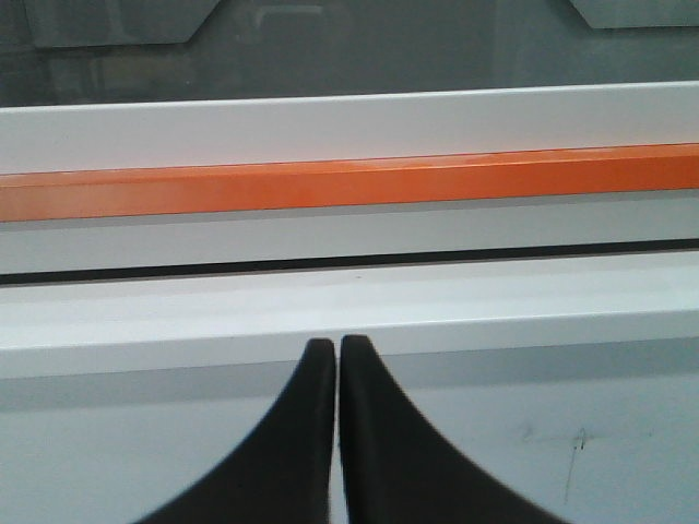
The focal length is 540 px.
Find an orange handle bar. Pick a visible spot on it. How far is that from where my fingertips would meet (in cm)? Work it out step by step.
Where the fingertips would meet: at (336, 371), depth ≈ 12.0 cm
Orange handle bar: at (350, 183), depth ≈ 30.2 cm
Ahead = object depth − fingertip depth = 30.2 − 12.0 = 18.2 cm
Right of the fingertips ≈ 0.8 cm
Down from the fingertips ≈ -6.0 cm
Straight-line distance = √(ahead² + right² + down²) = √(18.2² + 0.8² + (-6.0)²) = 19.2 cm
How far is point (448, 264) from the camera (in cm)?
33.7
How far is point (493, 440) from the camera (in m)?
0.333
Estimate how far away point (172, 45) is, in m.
0.925
